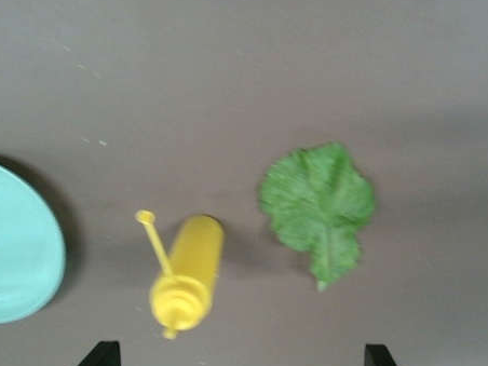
Sorting by position in the frame with the lowest in the image listed first, which of the lettuce leaf or the yellow squeeze bottle at (180, 296) comes first? The yellow squeeze bottle.
Splitting the picture with one vertical line so the yellow squeeze bottle at (180, 296) and the lettuce leaf land on different sides, which side gets the lettuce leaf: left or right? Right.
If each object's y is its pixel distance from the top edge of the image, which is farther from zero, the lettuce leaf or the yellow squeeze bottle at (180, 296)? The yellow squeeze bottle.
If a laser pointer's dot moved from the lettuce leaf to the yellow squeeze bottle at (180, 296) on a screen displaying this picture, would it travel left or right? Left.
